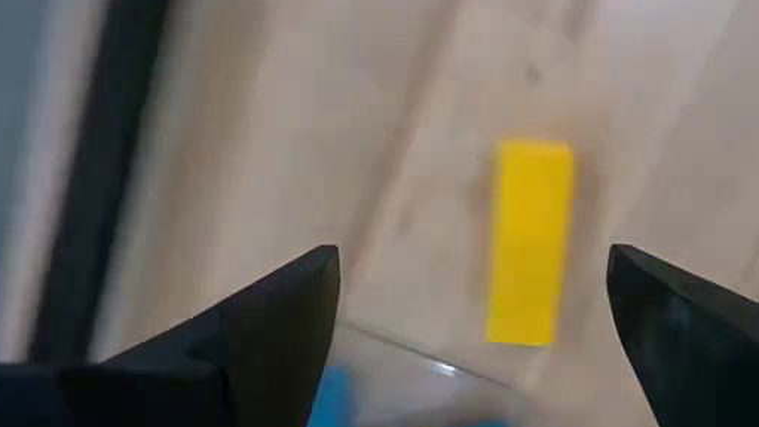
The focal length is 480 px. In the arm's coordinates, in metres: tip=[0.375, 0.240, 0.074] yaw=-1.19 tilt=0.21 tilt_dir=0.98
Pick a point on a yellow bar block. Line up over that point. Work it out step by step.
Yellow bar block: at (532, 237)
Going straight down, the gripper lands at: (485, 198)
Gap right in the image ≈ 0.017 m
Gap up in the image ≈ -0.010 m
Image right, in the arm's axes = (cos(yaw), sin(yaw)) = (cos(-1.19), sin(-1.19)) = (0.372, -0.928)
Image up, in the arm's axes = (-sin(yaw), cos(yaw)) = (0.928, 0.372)
Move = gap right × image right + gap up × image up = 0.017 × (0.372, -0.928) + (-0.010) × (0.928, 0.372) = (-0.003, -0.019) m
Goal = tip + move = (0.375, 0.240) + (-0.003, -0.019) = (0.372, 0.221) m
Distance to move = √((-0.003)² + (-0.019)²) = 0.019 m
Lined up before moving (within 0.02 m)? 0.019 < 0.02, so yes
